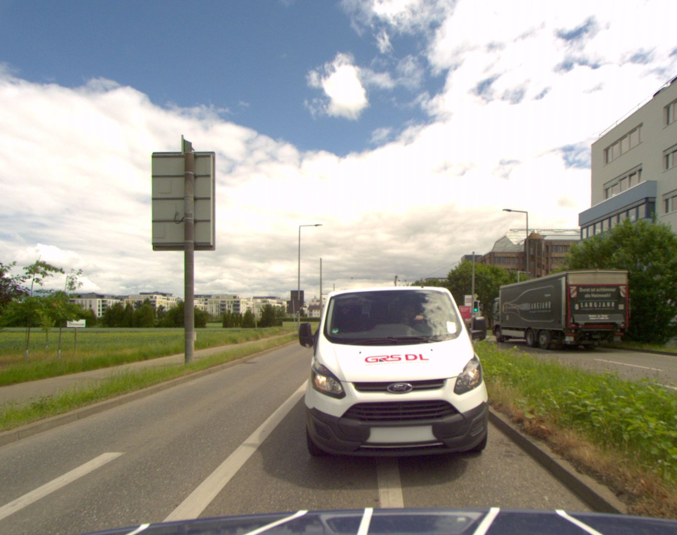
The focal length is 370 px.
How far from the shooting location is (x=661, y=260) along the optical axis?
48.7ft

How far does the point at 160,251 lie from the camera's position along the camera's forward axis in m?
14.1

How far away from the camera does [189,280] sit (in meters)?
13.4

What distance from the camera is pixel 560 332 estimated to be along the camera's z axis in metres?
15.1

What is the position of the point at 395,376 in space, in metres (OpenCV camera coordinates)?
(0.54, 1.02, 3.36)

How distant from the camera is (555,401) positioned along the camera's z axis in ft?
16.0

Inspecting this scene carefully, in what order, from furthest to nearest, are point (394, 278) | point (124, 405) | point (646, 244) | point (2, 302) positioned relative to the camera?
point (394, 278) > point (2, 302) > point (646, 244) > point (124, 405)

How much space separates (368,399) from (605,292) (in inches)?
568

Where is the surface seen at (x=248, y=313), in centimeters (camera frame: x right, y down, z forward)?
(-1647, 890, 7157)

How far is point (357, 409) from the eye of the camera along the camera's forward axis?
124 inches

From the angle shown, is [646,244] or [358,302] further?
[646,244]

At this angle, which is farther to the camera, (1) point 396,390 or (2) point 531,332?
(2) point 531,332

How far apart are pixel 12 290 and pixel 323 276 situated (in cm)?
4257

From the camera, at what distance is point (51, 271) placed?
21.5m

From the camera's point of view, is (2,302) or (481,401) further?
(2,302)

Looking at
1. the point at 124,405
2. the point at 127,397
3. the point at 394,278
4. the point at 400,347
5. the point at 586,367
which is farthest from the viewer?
the point at 394,278

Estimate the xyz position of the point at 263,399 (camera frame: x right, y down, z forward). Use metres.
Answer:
(-1.59, 2.84, 7.85)

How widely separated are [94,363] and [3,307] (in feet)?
16.0

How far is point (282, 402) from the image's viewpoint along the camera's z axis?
743 centimetres

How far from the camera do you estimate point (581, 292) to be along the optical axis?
13.5 metres

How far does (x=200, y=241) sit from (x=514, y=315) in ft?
52.9

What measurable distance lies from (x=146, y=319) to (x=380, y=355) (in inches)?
3115

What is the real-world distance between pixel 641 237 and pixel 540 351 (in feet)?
24.5
